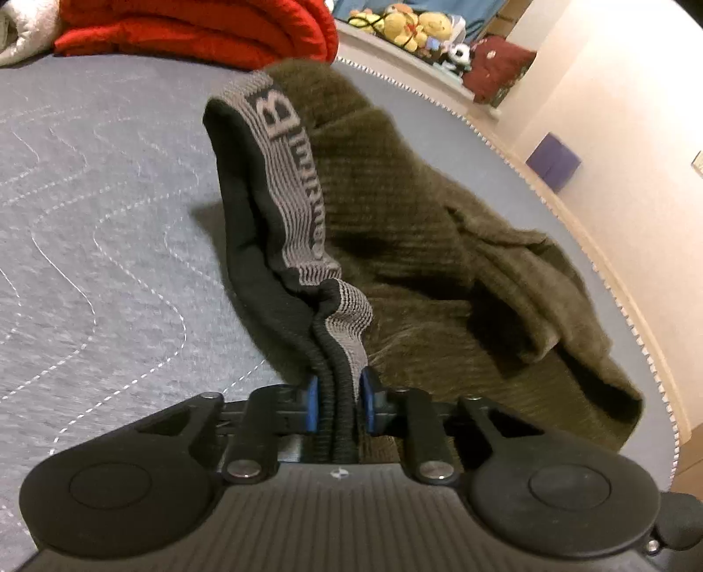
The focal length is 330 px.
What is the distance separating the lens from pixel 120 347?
14.5 cm

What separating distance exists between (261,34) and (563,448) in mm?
680

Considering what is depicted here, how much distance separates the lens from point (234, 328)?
0.611 feet

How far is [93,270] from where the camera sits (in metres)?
0.162

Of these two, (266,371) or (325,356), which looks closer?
(325,356)

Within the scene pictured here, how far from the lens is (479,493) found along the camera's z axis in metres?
0.051

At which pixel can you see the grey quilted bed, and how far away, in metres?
[96,211], 0.186 metres

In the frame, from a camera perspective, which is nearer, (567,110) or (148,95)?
(148,95)

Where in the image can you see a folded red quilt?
[197,31]

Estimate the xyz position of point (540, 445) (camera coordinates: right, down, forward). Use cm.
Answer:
(4.6, 3.4, 6.0)

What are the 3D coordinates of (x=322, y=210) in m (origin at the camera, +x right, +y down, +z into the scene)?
(-0.012, -0.056, 0.206)

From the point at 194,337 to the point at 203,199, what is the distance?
0.127 metres

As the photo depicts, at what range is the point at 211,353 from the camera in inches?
6.69

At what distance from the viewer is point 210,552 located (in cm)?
3.7

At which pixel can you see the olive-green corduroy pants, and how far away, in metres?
[431, 229], 0.230 metres

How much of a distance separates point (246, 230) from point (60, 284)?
0.127 metres

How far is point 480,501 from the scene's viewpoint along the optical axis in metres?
0.049

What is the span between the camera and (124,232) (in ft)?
0.619

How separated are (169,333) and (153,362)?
0.81 inches
